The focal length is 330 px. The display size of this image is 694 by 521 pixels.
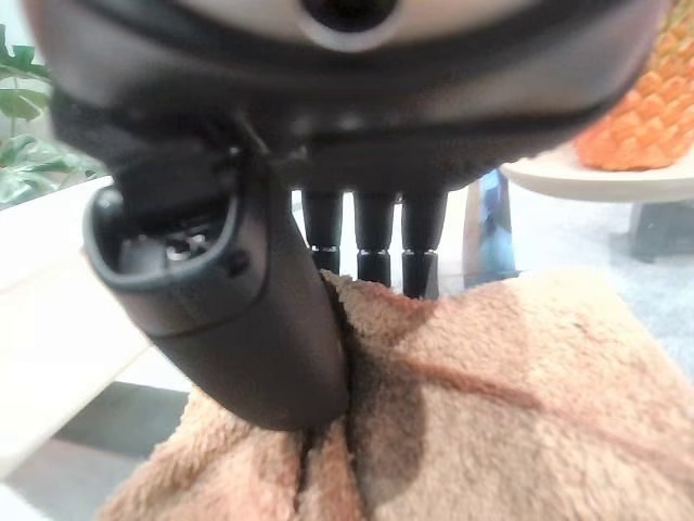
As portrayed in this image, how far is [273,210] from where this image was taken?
0.186 feet

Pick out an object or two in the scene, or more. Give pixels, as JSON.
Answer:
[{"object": "brown fluffy cloth", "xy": [489, 424]}]

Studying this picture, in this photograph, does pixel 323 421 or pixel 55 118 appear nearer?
pixel 55 118

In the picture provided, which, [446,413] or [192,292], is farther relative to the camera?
[446,413]

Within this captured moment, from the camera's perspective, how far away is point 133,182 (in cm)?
5.2

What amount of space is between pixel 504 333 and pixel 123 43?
84 millimetres

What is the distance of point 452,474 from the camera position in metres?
0.066

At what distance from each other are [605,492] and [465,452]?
0.025 metres

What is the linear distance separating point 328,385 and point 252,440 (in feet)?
0.067

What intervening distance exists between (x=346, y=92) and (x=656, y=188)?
0.243 m

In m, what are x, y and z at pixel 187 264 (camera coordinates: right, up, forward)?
(-0.024, 0.001, 0.048)

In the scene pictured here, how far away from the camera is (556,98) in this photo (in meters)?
0.050

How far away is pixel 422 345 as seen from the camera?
0.241 feet

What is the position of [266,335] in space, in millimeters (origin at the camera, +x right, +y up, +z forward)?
(-14, -12, 58)

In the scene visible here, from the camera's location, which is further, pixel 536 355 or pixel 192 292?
pixel 536 355

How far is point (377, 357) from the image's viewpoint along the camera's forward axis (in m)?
0.074

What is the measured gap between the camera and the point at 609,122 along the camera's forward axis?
221mm

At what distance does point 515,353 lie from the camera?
0.239 ft
